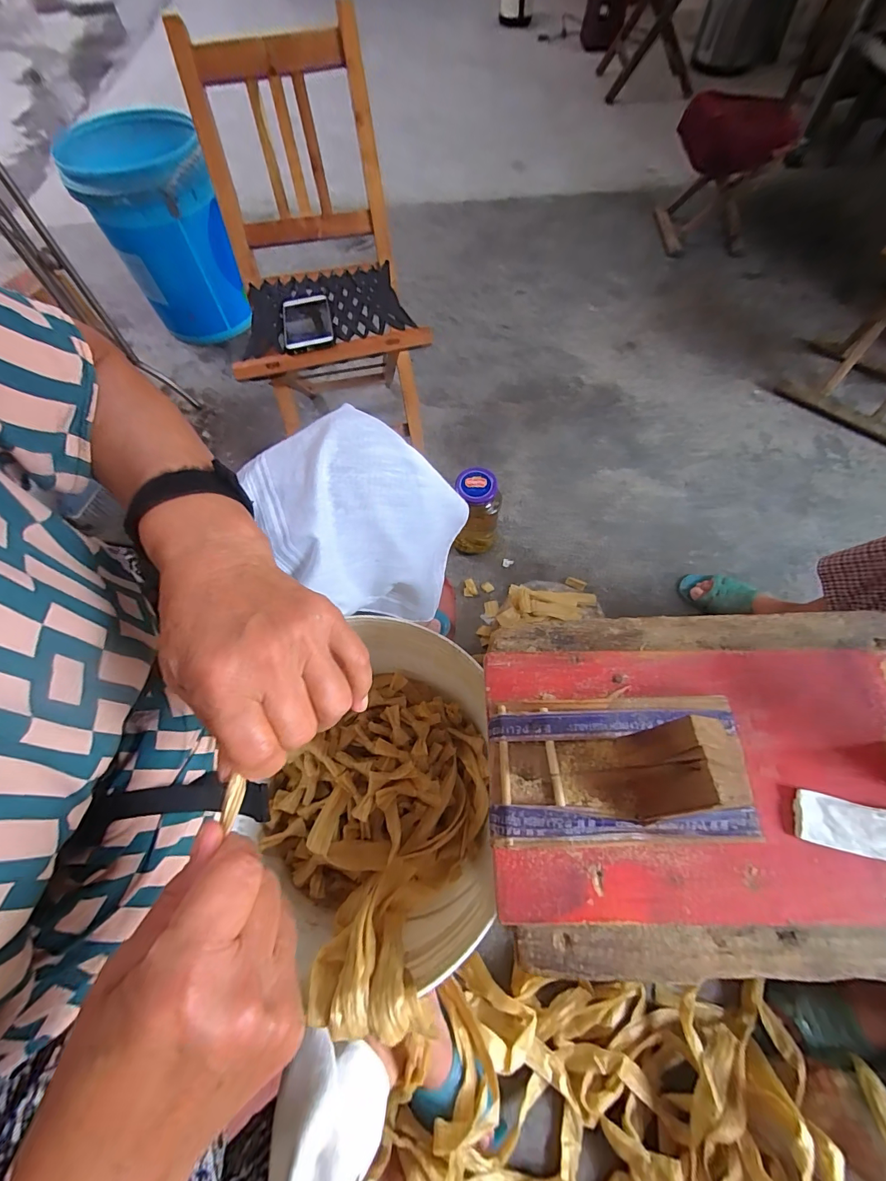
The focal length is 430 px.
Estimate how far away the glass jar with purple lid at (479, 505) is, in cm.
81.4
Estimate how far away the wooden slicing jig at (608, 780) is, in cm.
24.6
